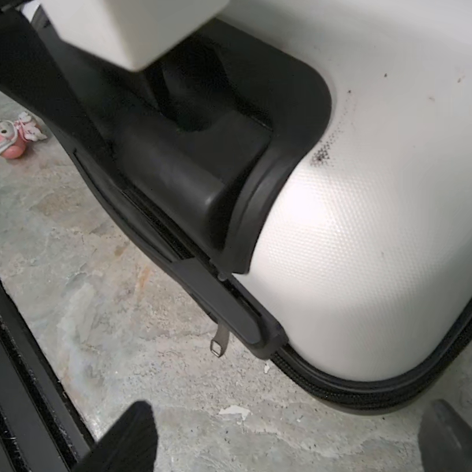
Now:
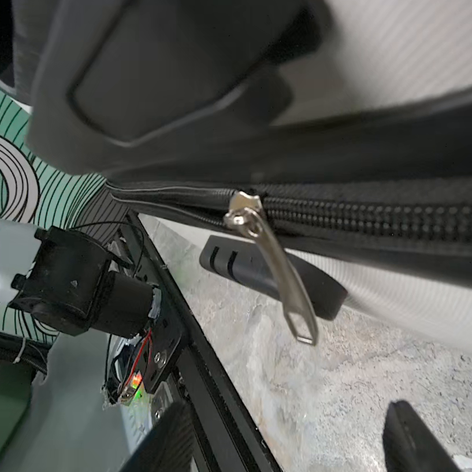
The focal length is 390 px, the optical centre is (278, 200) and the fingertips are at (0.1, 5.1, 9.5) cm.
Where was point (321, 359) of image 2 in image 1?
[140, 330]
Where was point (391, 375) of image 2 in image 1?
[198, 350]
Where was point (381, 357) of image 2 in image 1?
[194, 336]
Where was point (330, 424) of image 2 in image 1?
[138, 381]
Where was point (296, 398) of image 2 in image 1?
[109, 358]
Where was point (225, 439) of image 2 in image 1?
[17, 389]
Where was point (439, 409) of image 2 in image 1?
[228, 375]
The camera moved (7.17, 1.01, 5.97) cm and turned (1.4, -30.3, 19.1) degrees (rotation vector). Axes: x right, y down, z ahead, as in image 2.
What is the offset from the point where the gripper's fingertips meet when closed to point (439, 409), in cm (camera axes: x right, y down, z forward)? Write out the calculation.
In image 1: (228, 375)
Lens distortion: small, but non-square pixels can throw off triangulation
Depth by eye ≈ 20.7 cm
Right of the camera ≈ 8.5 cm
Down from the camera ≈ 10.4 cm
From the fingertips = (right, down, depth) - fingertips = (8.5, 10.4, 20.7) - (0.1, 5.1, 9.5) = (8.4, 5.3, 11.2) cm
Between the fingers? no
